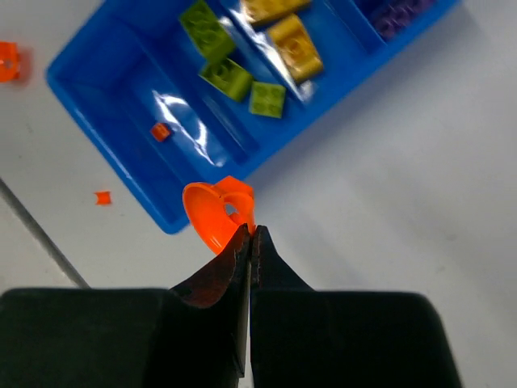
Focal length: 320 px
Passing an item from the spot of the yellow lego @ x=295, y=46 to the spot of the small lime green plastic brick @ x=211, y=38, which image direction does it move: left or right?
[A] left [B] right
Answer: A
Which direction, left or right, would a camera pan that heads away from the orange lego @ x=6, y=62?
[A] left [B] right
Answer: B
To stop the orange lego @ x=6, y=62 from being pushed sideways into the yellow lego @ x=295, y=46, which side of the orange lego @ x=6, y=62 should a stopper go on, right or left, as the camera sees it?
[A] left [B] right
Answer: B
